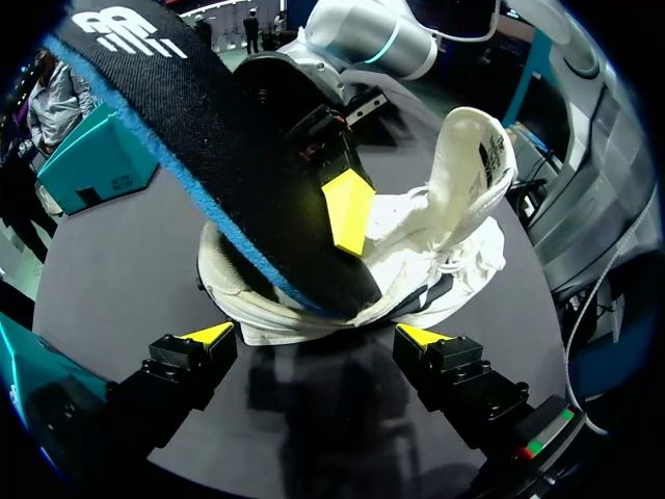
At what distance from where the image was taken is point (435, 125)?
41.1 centimetres

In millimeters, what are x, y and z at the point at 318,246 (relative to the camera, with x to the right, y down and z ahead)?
(-3, -1, 99)

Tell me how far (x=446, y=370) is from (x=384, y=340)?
0.409ft

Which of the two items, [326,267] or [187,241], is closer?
[326,267]

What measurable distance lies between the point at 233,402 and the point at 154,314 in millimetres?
123

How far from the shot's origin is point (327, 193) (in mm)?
114

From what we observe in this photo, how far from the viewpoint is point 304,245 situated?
0.300 ft

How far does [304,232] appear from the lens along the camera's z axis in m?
0.094

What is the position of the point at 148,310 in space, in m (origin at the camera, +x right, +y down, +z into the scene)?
(-0.190, 0.066, 0.173)

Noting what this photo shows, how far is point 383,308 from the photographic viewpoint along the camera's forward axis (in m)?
0.130

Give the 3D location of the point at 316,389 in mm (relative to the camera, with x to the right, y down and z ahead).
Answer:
(-7, 116, 156)

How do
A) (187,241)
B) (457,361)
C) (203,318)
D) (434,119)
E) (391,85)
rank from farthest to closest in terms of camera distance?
(391,85) → (434,119) → (187,241) → (203,318) → (457,361)

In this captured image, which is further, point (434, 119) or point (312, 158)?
point (434, 119)

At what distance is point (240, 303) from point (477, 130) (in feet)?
0.561

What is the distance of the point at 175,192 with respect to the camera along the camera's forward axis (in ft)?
0.844

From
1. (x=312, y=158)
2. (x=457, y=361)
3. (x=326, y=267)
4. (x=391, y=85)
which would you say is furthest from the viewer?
(x=391, y=85)

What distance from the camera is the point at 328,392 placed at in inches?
6.10

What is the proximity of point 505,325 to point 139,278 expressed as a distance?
438 mm

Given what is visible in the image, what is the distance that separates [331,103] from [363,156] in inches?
7.17

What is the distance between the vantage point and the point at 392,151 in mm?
325

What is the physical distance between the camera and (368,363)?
6.66 inches

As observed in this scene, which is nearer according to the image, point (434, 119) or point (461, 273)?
point (461, 273)

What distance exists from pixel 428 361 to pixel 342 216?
7.7 centimetres
